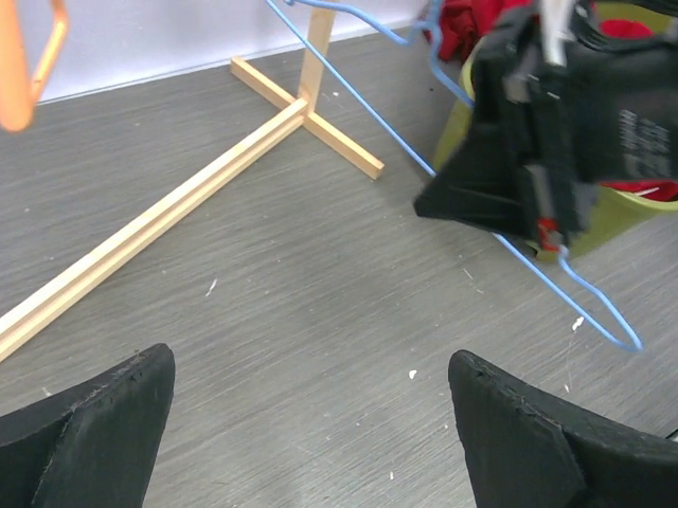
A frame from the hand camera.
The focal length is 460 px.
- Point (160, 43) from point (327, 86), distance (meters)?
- ~0.221 m.
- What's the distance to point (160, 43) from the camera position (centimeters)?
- ~57.2 cm.
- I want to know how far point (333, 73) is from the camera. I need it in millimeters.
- ~631 mm.
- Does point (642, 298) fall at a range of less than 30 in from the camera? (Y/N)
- Y.
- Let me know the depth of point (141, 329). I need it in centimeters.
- ~45.0 cm.
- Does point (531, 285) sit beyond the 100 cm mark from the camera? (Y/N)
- N.
